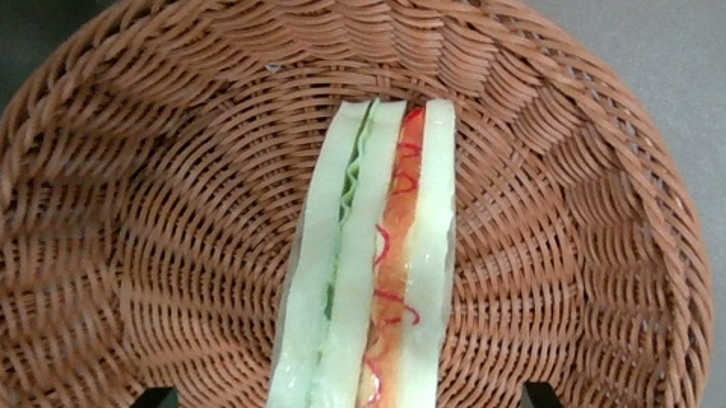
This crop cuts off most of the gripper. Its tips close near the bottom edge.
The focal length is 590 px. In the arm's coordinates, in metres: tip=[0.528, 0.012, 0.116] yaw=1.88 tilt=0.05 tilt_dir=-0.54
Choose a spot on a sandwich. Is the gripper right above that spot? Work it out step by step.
Sandwich: at (369, 323)
Going straight down, the gripper lands at: (389, 372)
Gap right in the image ~ -0.007 m
Gap up in the image ~ 0.011 m
Image right, in the arm's axes = (cos(yaw), sin(yaw)) = (cos(1.88), sin(1.88)) = (-0.304, 0.953)
Image up, in the arm's axes = (-sin(yaw), cos(yaw)) = (-0.953, -0.304)
Move = gap right * image right + gap up * image up = -0.007 * (-0.304, 0.953) + 0.011 * (-0.953, -0.304) = (-0.008, -0.010) m
Goal = tip + move = (0.528, 0.012) + (-0.008, -0.010) = (0.520, 0.002) m
Length of the move = sqrt((-0.008)**2 + (-0.010)**2) = 0.013 m
Lined up (within 0.02 m)? 0.013 < 0.02, so yes
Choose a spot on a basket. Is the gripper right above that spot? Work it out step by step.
Basket: at (579, 223)
Going straight down, the gripper lands at: (389, 372)
Gap right in the image ~ 0.074 m
Gap up in the image ~ 0.022 m
Image right, in the arm's axes = (cos(yaw), sin(yaw)) = (cos(1.88), sin(1.88)) = (-0.304, 0.953)
Image up, in the arm's axes = (-sin(yaw), cos(yaw)) = (-0.953, -0.304)
Move = gap right * image right + gap up * image up = 0.074 * (-0.304, 0.953) + 0.022 * (-0.953, -0.304) = (-0.043, 0.064) m
Goal = tip + move = (0.528, 0.012) + (-0.043, 0.064) = (0.485, 0.076) m
Length of the move = sqrt((-0.043)**2 + 0.064**2) = 0.077 m
Lined up (within 0.02 m)? 0.077 >= 0.02, so no
